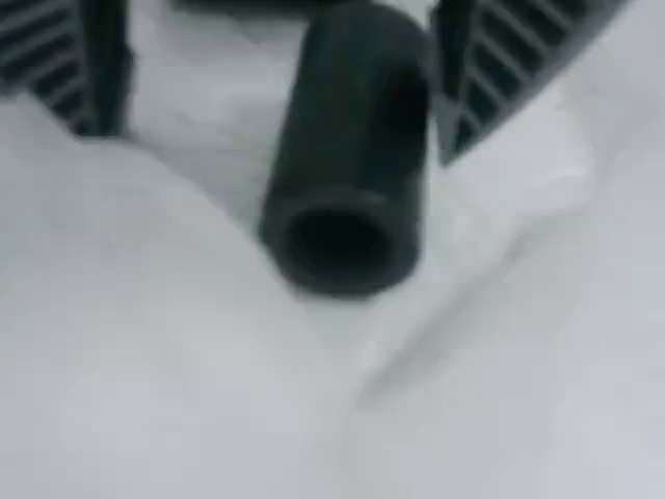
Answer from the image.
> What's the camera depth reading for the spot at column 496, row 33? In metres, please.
Somewhere near 0.068 meters.
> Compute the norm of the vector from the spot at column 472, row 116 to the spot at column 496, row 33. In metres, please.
About 0.014 meters apart.
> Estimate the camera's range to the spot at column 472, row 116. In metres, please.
I'd say 0.079 meters.
